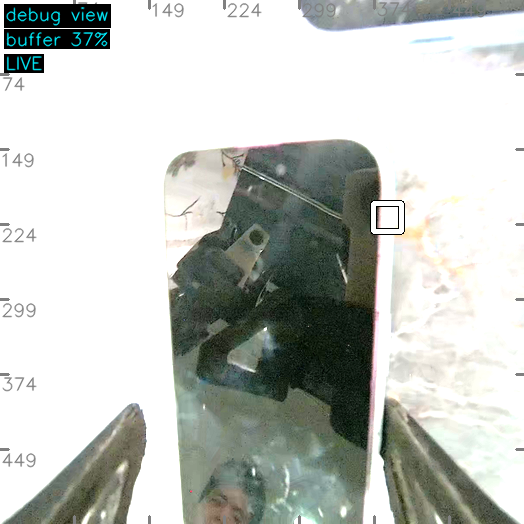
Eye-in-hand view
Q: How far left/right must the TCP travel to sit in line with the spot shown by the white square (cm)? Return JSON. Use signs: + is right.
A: {"right_cm": 4}
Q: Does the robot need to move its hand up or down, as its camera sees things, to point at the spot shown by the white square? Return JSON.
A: {"result": "up"}
